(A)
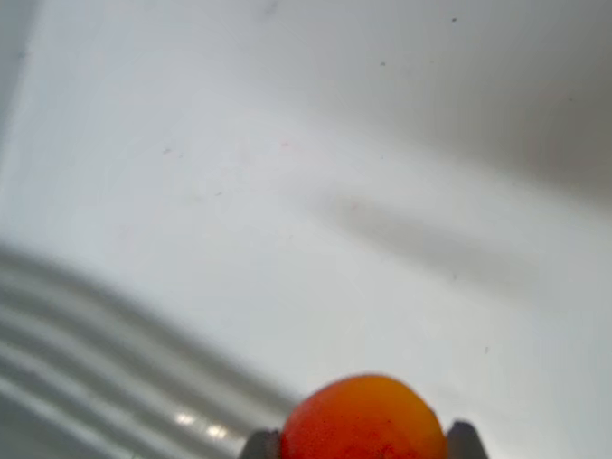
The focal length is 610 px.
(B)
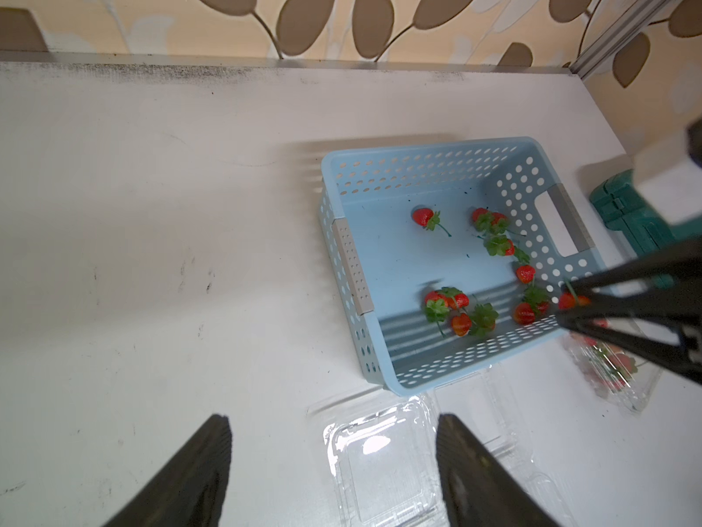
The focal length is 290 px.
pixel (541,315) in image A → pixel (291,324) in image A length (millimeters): 65
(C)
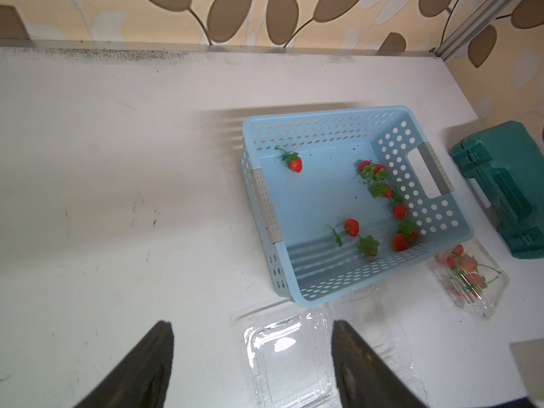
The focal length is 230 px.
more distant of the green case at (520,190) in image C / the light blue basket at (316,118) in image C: green case
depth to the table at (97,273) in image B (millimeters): 257
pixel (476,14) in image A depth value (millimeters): 145
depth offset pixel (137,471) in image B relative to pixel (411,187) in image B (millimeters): -159
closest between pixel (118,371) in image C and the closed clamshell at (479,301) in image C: pixel (118,371) in image C
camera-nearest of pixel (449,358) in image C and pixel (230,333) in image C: pixel (230,333) in image C
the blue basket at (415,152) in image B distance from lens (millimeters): 323
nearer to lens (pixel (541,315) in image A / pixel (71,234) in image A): pixel (541,315) in image A
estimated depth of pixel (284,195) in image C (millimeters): 350
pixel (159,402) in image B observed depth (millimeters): 242
